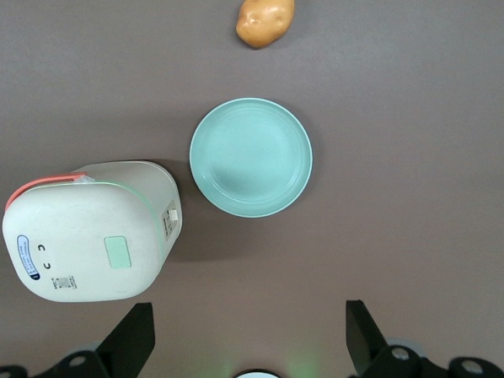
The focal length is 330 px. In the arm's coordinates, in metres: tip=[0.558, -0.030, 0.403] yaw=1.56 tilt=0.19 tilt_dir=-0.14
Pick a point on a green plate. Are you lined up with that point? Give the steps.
Green plate: pixel (249, 153)
Going straight down, the gripper lands at: (273, 141)
Gap right in the picture ≈ -0.040 m
Gap up in the picture ≈ -0.019 m
Picture right, in the arm's axes = (cos(yaw), sin(yaw)) = (cos(1.56), sin(1.56)) = (0.011, 1.000)
Picture up, in the arm's axes = (-sin(yaw), cos(yaw)) = (-1.000, 0.011)
Move = gap right · picture right + gap up · picture up = -0.040 · (0.011, 1.000) + (-0.019) · (-1.000, 0.011) = (0.019, -0.040) m
Target = tip + move = (0.558, -0.030) + (0.019, -0.040) = (0.577, -0.070) m
Distance to move = √(0.019² + (-0.040)²) = 0.044 m
Lined up (within 0.02 m)? 0.044 ≥ 0.02, so no
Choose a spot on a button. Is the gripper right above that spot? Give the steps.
Button: pixel (115, 244)
Going straight down, the gripper lands at: (273, 141)
Gap right in the picture ≈ -0.192 m
Gap up in the picture ≈ -0.089 m
Picture right, in the arm's axes = (cos(yaw), sin(yaw)) = (cos(1.56), sin(1.56)) = (0.011, 1.000)
Picture up, in the arm's axes = (-sin(yaw), cos(yaw)) = (-1.000, 0.011)
Move = gap right · picture right + gap up · picture up = -0.192 · (0.011, 1.000) + (-0.089) · (-1.000, 0.011) = (0.087, -0.193) m
Target = tip + move = (0.558, -0.030) + (0.087, -0.193) = (0.645, -0.223) m
Distance to move = √(0.087² + (-0.193)²) = 0.212 m
Lined up (within 0.02 m)? 0.212 ≥ 0.02, so no
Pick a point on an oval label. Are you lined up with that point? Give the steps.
Oval label: pixel (23, 244)
Going straight down, the gripper lands at: (273, 141)
Gap right in the picture ≈ -0.306 m
Gap up in the picture ≈ -0.086 m
Picture right, in the arm's axes = (cos(yaw), sin(yaw)) = (cos(1.56), sin(1.56)) = (0.011, 1.000)
Picture up, in the arm's axes = (-sin(yaw), cos(yaw)) = (-1.000, 0.011)
Move = gap right · picture right + gap up · picture up = -0.306 · (0.011, 1.000) + (-0.086) · (-1.000, 0.011) = (0.083, -0.307) m
Target = tip + move = (0.558, -0.030) + (0.083, -0.307) = (0.641, -0.337) m
Distance to move = √(0.083² + (-0.307)²) = 0.318 m
Lined up (within 0.02 m)? 0.318 ≥ 0.02, so no
